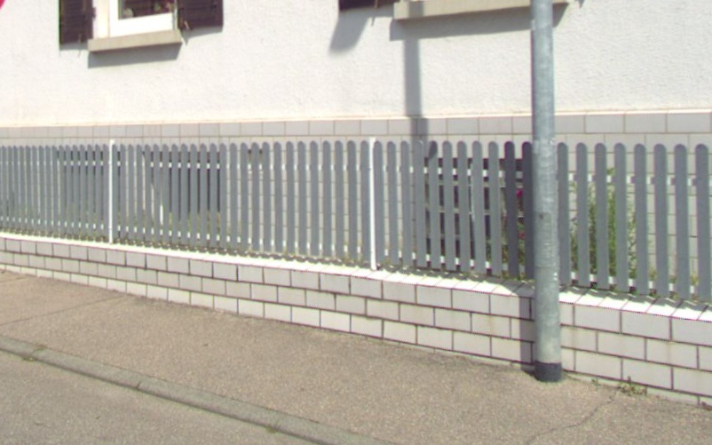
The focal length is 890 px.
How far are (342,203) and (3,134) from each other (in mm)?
5224

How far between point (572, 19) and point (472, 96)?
0.87 m

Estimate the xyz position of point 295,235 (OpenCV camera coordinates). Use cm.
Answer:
(-45, 10, 668)

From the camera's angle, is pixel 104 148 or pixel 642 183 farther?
pixel 104 148

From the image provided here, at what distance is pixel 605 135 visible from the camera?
6117 mm

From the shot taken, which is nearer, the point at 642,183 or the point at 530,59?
the point at 642,183

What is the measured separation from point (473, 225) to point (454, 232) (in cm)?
129

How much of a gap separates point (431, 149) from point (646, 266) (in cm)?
178

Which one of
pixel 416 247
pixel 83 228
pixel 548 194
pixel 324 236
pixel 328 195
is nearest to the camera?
pixel 548 194

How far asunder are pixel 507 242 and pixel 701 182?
5.58 ft

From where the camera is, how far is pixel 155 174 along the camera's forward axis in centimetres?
719

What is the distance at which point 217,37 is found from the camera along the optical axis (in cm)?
794

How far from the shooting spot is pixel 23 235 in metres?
8.37

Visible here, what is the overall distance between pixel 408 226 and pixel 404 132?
2.45 feet

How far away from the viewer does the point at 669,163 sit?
5.08 metres

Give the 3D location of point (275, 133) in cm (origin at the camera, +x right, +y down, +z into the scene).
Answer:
(-68, -73, 762)

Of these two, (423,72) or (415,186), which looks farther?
(423,72)

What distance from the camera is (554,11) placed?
6.38 metres

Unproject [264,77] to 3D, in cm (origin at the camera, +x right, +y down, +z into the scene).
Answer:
(-79, -123, 772)

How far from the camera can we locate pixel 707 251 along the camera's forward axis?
6.01m

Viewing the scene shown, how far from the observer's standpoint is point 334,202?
249 inches

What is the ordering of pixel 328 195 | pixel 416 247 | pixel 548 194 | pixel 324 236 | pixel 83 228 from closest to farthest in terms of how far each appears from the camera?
1. pixel 548 194
2. pixel 328 195
3. pixel 416 247
4. pixel 324 236
5. pixel 83 228

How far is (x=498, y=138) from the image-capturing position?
21.7 ft
